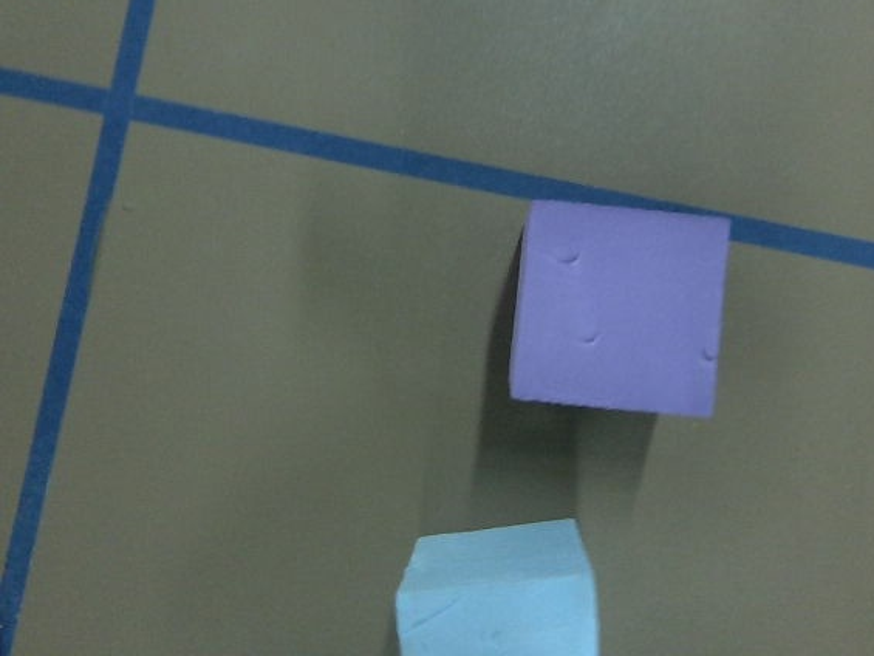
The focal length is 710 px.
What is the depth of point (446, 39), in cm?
27.3
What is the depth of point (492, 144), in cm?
27.3
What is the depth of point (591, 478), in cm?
27.1
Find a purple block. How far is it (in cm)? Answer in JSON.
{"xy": [621, 283], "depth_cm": 21.4}
